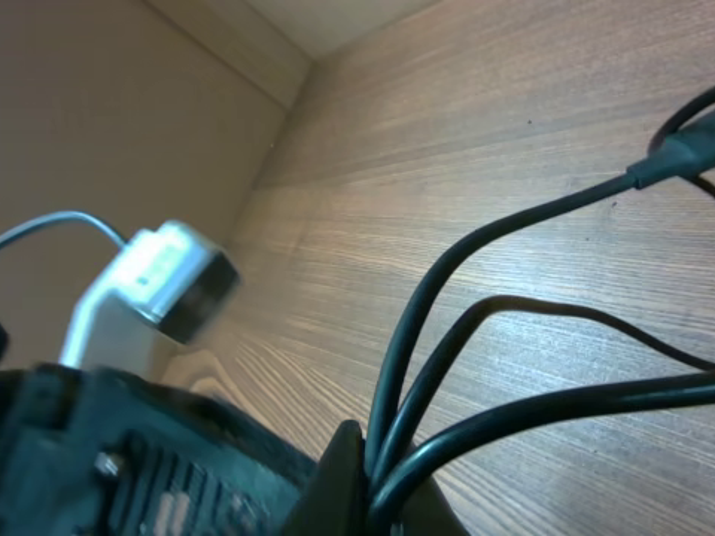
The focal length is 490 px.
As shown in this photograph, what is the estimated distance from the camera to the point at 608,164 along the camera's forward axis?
0.34m

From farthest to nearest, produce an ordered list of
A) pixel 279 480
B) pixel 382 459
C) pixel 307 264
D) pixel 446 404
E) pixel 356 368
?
pixel 307 264, pixel 356 368, pixel 446 404, pixel 279 480, pixel 382 459

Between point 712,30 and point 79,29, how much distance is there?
783 millimetres

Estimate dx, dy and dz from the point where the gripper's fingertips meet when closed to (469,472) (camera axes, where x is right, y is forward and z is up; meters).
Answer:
(0.073, 0.229, -0.104)

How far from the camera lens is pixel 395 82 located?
0.63 meters

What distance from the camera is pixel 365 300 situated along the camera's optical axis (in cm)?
48.8

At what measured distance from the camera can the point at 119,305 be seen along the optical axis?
7.35 inches

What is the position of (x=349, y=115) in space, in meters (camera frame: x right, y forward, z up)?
(-0.011, 0.691, 0.218)

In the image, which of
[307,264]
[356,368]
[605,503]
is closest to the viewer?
[605,503]

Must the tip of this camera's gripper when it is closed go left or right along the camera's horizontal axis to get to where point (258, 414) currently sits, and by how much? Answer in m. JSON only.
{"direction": "left", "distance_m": 0.114}

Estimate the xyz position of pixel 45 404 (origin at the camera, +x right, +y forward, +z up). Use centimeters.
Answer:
(-9.6, 15.1, -4.2)

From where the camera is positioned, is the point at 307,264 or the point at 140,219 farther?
the point at 140,219

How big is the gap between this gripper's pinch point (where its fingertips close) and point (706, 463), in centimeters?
22.5

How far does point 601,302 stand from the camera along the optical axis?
304 mm

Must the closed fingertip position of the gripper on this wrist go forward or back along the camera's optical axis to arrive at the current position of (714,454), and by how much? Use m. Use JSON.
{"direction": "forward", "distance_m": 0.134}

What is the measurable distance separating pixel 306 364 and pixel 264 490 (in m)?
0.38

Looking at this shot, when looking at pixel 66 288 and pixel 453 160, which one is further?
pixel 66 288

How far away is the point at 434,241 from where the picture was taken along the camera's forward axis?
1.464ft

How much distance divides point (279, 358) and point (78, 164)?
17.61 inches

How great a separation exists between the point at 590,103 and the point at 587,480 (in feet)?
0.92

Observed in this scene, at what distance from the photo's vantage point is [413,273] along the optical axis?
45.0cm

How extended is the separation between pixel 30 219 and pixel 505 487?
0.73 m

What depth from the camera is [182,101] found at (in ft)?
2.61

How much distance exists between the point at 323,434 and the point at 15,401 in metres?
0.32

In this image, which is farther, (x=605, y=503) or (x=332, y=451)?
(x=605, y=503)

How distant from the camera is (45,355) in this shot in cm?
74.0

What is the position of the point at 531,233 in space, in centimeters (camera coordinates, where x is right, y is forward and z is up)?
(13.4, 36.8, 2.7)
